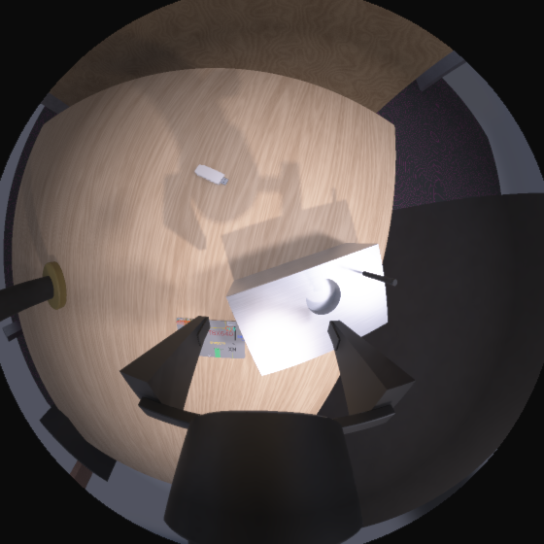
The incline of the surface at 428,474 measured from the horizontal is 90 deg.
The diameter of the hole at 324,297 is 3.2 cm.
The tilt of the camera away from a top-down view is 11 deg.
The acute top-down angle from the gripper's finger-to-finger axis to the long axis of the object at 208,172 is 27 deg.
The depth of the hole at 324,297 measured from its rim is 1.0 cm.
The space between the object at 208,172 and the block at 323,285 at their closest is 10.3 cm.
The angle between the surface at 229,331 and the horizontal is 0 deg.
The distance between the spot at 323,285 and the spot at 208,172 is 16.7 cm.
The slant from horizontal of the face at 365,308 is 0 deg.
